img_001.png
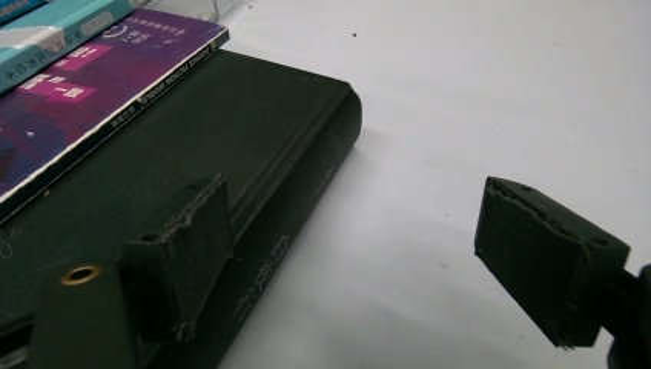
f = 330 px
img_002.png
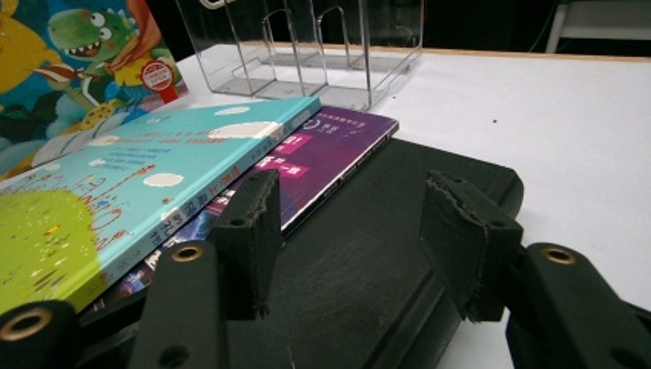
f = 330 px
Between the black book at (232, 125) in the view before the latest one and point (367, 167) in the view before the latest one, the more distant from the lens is point (367, 167) in the view before the latest one.
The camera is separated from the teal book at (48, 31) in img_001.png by 156 mm.
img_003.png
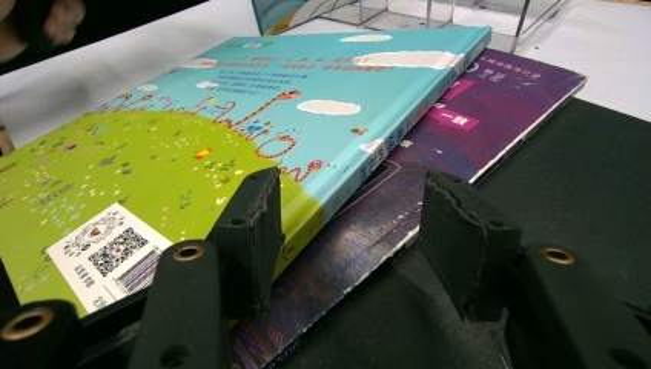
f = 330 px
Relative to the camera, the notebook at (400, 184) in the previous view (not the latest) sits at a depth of 181 mm.
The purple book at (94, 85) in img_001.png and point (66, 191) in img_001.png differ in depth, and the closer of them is point (66, 191) in img_001.png.
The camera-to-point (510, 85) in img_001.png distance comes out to 216 mm.
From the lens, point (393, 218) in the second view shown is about 162 mm away.
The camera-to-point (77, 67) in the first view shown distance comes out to 155 mm.
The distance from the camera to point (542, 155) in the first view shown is 176 mm.
